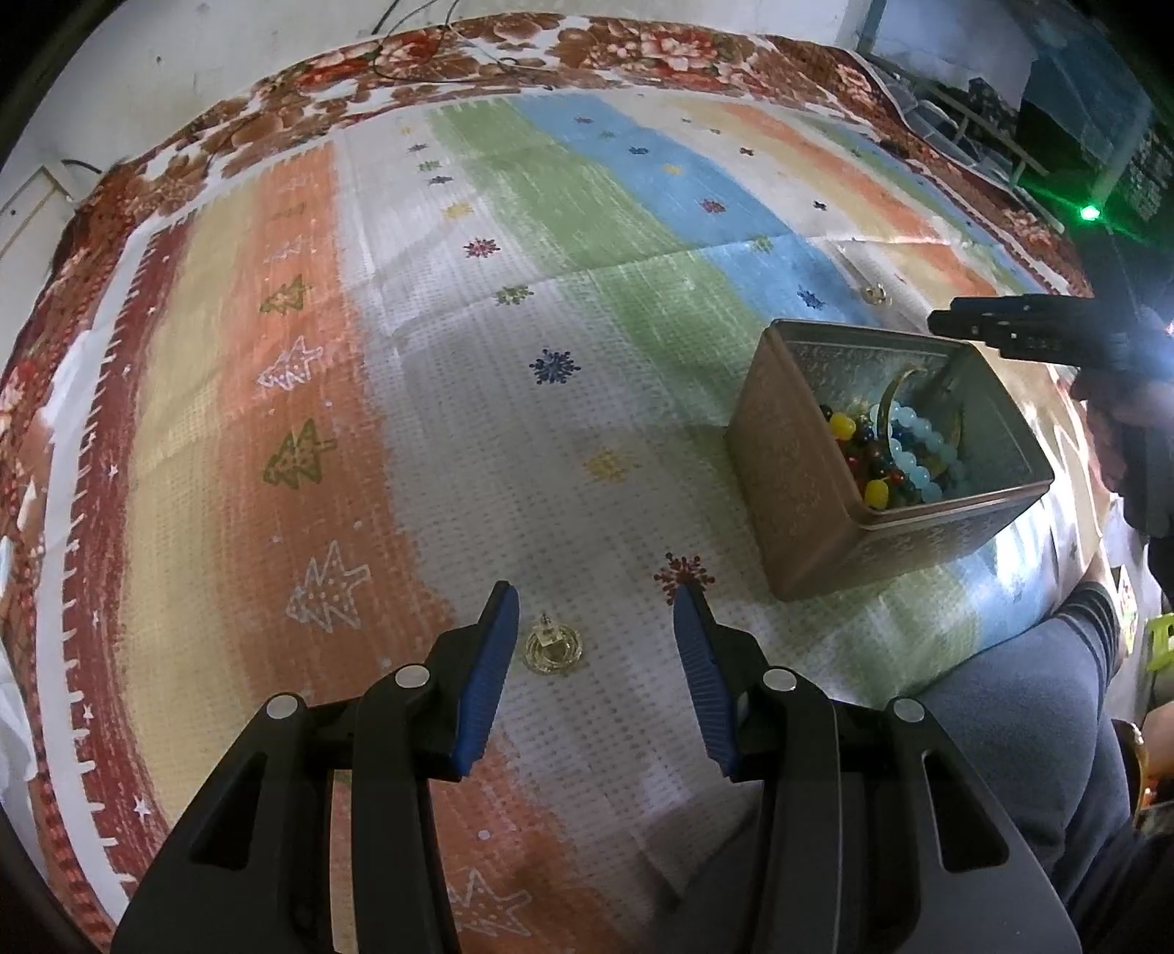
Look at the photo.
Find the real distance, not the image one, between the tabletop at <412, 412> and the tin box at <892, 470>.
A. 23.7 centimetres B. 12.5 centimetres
A
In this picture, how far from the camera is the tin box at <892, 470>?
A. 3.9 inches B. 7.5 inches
B
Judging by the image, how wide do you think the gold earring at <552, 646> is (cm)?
2.0 centimetres
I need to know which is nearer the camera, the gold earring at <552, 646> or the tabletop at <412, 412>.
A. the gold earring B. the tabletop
A
